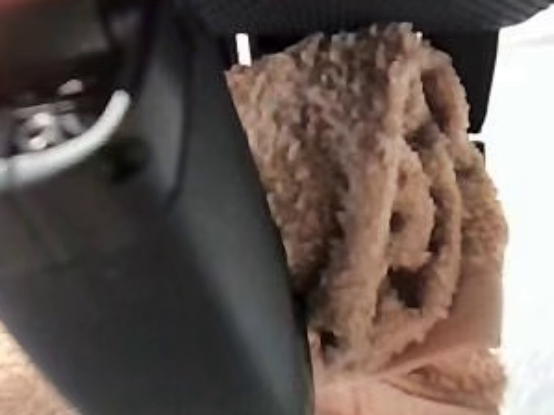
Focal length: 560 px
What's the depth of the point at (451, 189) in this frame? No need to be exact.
The depth is 10 centimeters.
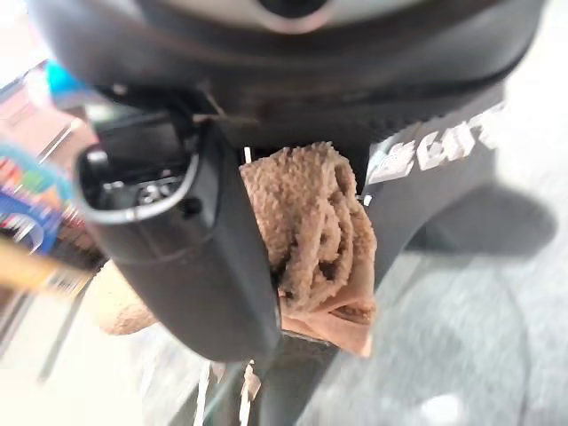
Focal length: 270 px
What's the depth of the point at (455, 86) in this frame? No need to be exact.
The depth is 5 centimeters.
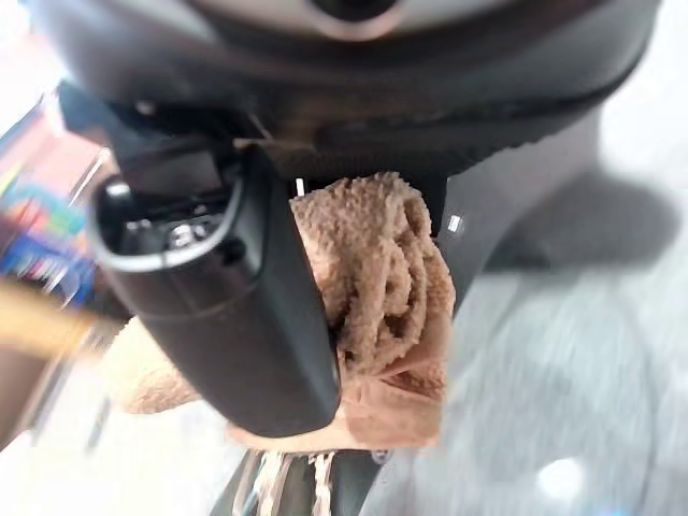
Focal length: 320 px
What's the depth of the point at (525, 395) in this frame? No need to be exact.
The depth is 12 centimeters.
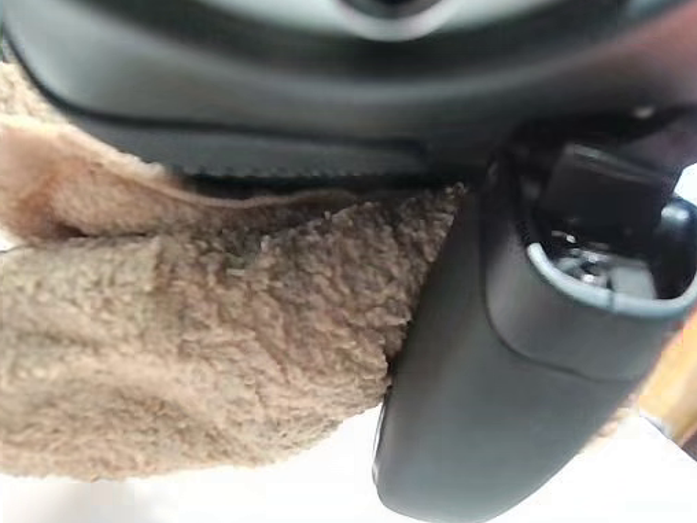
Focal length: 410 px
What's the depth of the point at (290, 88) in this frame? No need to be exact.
The depth is 5 centimeters.
